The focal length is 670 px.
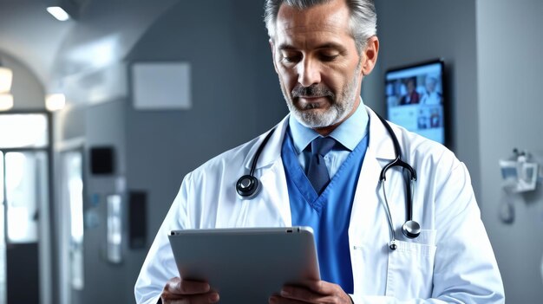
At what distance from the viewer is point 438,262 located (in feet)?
3.93

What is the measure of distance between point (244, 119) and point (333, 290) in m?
2.71

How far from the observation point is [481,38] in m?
2.57

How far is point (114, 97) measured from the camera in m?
3.69

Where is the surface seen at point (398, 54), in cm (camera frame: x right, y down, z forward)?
(58, -45, 310)

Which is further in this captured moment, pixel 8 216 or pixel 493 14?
pixel 8 216

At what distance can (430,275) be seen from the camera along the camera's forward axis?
1.21 meters

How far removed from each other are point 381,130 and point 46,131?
2871 millimetres

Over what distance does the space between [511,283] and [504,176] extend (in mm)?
401

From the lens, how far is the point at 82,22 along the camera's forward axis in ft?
12.2

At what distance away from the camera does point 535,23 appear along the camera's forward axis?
2.57 m

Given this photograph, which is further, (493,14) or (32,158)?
(32,158)

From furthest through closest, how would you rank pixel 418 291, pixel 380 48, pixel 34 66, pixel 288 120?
pixel 34 66
pixel 380 48
pixel 288 120
pixel 418 291

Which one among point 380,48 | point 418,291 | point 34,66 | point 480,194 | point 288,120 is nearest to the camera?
point 418,291

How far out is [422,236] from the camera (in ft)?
3.91

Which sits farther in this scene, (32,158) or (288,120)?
(32,158)

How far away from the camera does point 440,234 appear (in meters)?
1.19

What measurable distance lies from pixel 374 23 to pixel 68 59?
2.77 meters

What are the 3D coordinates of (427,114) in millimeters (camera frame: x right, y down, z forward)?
(646, -155, 2801)

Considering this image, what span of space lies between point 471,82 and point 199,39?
1645 millimetres

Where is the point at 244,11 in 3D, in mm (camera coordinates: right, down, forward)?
(-150, -773, 3713)

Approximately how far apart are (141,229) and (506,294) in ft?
6.33

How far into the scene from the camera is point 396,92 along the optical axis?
2990 millimetres
